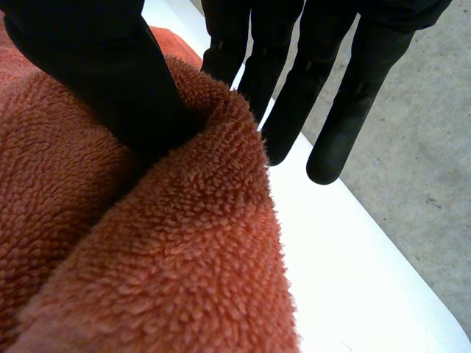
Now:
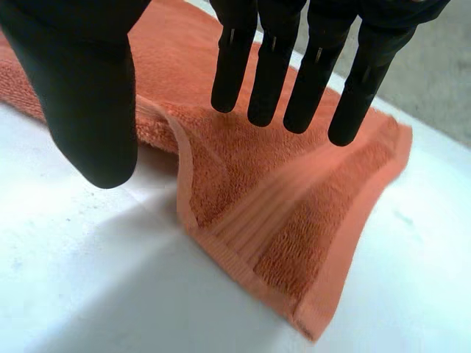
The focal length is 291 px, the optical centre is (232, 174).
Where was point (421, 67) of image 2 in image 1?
[398, 187]
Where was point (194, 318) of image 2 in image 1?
out of view
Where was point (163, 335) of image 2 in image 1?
out of view
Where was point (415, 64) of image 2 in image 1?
[394, 182]
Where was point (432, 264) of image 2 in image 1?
out of view
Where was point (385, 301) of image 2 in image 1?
out of view
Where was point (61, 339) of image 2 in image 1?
out of view
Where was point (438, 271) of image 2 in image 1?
out of view
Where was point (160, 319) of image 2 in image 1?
out of view
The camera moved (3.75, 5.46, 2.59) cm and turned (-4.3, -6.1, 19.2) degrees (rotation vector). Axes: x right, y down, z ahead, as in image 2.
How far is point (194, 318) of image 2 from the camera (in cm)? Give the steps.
Same point in image 1: out of view, so can't triangulate
Depth by eye ≈ 11.5 cm
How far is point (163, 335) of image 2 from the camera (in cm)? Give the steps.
Same point in image 1: out of view, so can't triangulate
Depth by eye ≈ 10.6 cm
